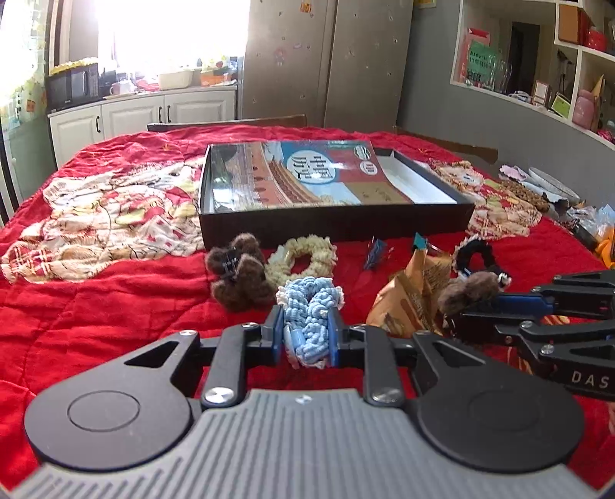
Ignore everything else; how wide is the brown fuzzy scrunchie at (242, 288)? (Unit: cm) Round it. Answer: About 4 cm.
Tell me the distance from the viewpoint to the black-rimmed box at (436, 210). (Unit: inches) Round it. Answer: About 12 in.
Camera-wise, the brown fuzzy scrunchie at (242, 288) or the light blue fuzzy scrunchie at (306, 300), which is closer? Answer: The light blue fuzzy scrunchie.
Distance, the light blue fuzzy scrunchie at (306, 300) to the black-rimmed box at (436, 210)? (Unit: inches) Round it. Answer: About 8 in.
